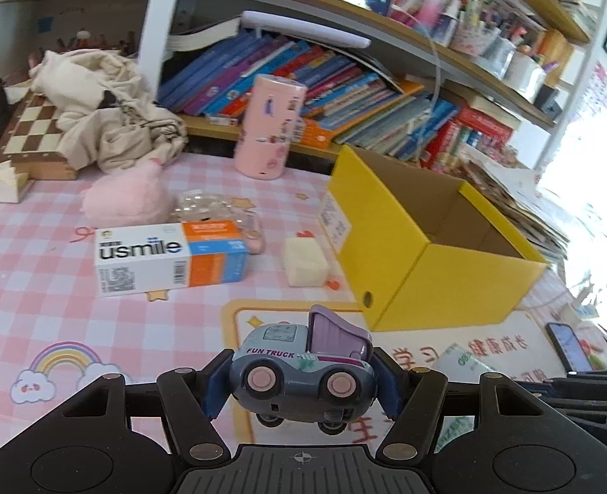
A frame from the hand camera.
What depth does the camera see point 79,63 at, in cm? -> I'd say 36.8 cm.
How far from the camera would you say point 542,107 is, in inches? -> About 24.1 in from the camera.
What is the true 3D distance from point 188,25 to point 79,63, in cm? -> Best guess: 34.7 cm.
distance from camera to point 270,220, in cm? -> That's 44.3 cm.
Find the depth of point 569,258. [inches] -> 42.5 in or so.
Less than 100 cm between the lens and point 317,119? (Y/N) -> Y
